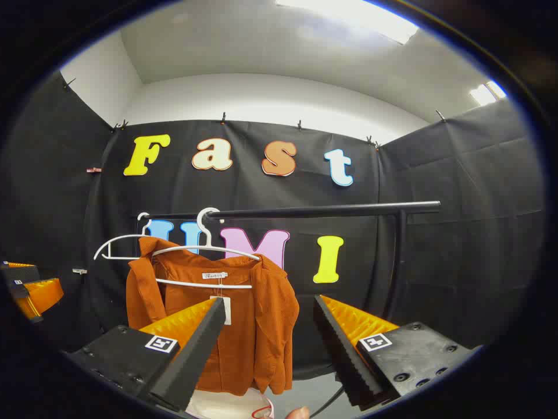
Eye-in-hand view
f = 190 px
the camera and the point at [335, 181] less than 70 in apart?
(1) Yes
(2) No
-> 1
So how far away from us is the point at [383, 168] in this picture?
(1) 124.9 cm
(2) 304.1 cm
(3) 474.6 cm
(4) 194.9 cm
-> 1
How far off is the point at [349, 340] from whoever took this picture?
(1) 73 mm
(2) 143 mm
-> 1
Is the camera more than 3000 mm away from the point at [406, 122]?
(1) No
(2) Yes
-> 1
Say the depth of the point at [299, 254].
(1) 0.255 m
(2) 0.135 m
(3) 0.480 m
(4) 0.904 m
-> 4
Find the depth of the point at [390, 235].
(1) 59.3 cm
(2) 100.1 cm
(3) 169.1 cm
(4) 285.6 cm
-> 2
